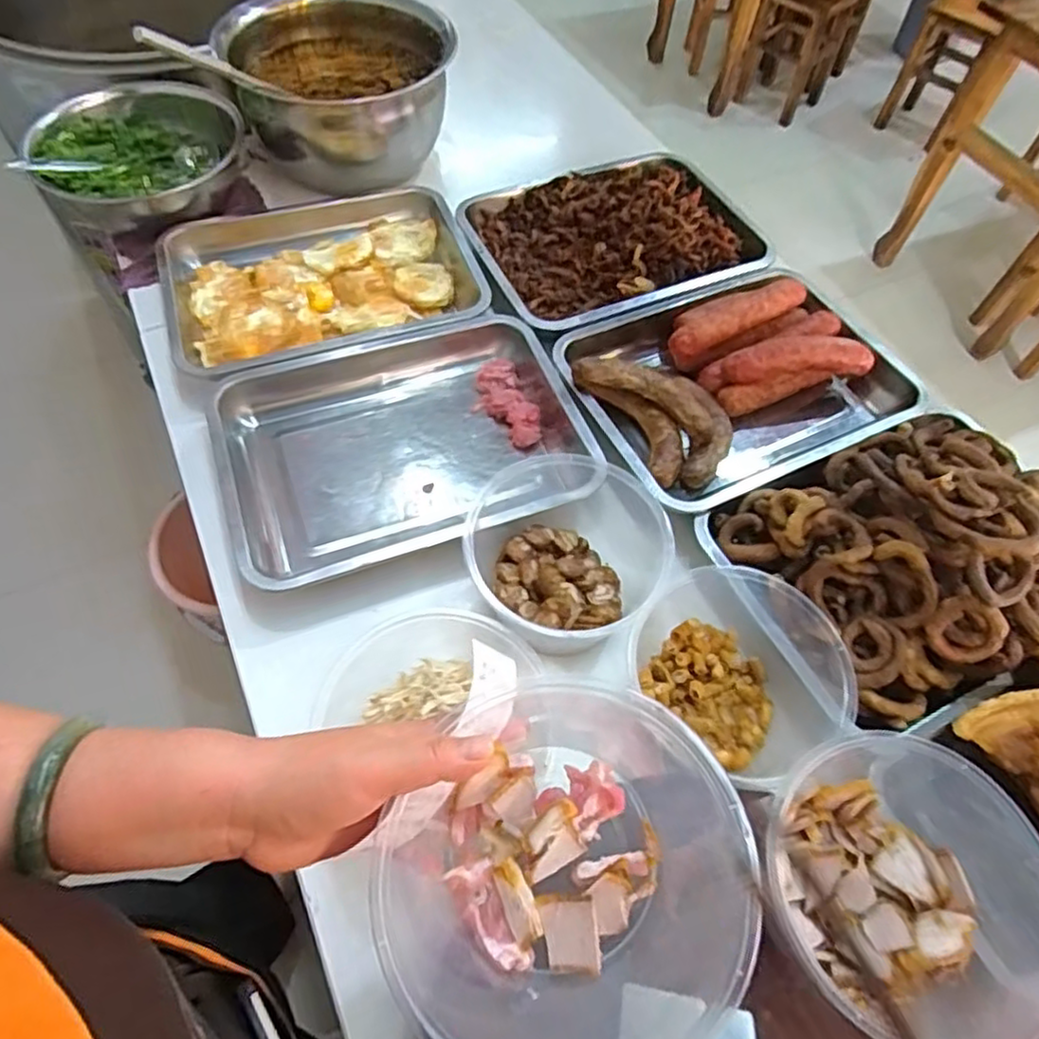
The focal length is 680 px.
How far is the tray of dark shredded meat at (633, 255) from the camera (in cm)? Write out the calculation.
Opposite edges: (492, 278), (730, 204)
Real span ≈ 31.9 cm
Apparent span = √((730 − 492)² + (278 − 204)²) = 249 px
Depth = focal length × real span ÷ apparent span = 680 × 31.9 ÷ 249 = 87.1 cm
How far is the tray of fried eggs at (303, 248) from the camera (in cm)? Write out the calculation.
Opposite edges: (164, 309), (463, 237)
Real span ≈ 36.8 cm
Apparent span = √((463 − 164)² + (309 − 237)²) = 308 px
Depth = focal length × real span ÷ apparent span = 680 × 36.8 ÷ 308 = 81.2 cm
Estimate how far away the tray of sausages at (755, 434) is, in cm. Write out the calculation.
Opposite edges: (553, 348), (920, 401)
Real span ≈ 41.3 cm
Apparent span = √((920 − 553)² + (401 − 348)²) = 371 px
Depth = focal length × real span ÷ apparent span = 680 × 41.3 ÷ 371 = 75.7 cm
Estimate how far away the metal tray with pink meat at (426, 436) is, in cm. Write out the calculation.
Opposite edges: (221, 501), (579, 411)
Real span ≈ 37.6 cm
Apparent span = √((579 − 221)² + (501 − 411)²) = 369 px
Depth = focal length × real span ÷ apparent span = 680 × 37.6 ÷ 369 = 69.3 cm
